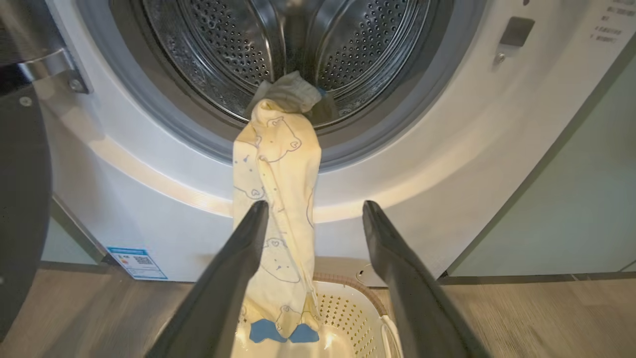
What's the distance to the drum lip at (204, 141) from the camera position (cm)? 27.3cm
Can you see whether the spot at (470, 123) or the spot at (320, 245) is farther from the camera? the spot at (320, 245)
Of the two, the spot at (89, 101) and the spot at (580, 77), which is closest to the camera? the spot at (580, 77)
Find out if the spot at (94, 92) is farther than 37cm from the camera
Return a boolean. false
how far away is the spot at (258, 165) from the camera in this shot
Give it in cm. 27.0cm
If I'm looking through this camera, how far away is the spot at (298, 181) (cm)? 27.3cm
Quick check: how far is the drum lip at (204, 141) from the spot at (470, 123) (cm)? 29.4cm
